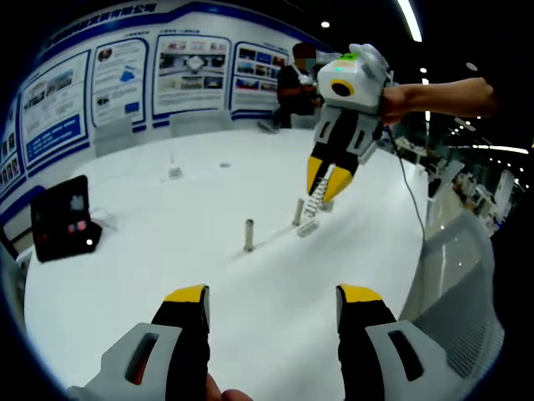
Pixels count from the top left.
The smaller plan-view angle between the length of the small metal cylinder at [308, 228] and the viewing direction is 45 degrees.
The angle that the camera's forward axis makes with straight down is 58 degrees.
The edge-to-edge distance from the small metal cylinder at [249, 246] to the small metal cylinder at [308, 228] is 9.6 cm.
